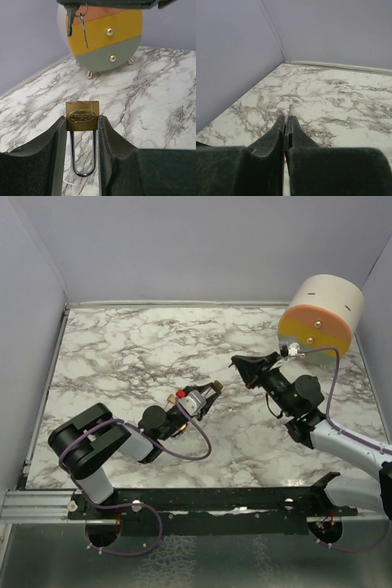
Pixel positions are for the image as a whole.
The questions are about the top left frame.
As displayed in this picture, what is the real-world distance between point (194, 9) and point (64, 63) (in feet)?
1.608

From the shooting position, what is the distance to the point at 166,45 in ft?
2.073

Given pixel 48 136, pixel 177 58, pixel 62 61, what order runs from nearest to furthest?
pixel 48 136
pixel 177 58
pixel 62 61

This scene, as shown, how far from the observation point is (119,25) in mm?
453

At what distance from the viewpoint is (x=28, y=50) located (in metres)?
0.600

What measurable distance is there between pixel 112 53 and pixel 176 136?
0.294 m

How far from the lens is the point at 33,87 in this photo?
55.4 centimetres

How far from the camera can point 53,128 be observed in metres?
0.108

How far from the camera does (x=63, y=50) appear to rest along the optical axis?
72.6 cm

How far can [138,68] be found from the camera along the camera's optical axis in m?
0.529

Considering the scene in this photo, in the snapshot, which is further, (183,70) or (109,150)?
(183,70)

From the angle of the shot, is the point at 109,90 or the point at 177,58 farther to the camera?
the point at 177,58

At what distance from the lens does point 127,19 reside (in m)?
0.454

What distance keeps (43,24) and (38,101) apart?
0.333 metres

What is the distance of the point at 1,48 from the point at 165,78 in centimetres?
53.4

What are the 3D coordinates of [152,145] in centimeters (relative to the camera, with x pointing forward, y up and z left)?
(29.9, -8.8, -10.2)

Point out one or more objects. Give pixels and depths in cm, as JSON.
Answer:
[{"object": "key", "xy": [70, 19], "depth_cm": 13.8}, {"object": "brass padlock", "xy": [82, 116], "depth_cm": 13.9}]

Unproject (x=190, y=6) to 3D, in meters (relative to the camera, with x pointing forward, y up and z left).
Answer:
(0.526, 0.294, -0.296)
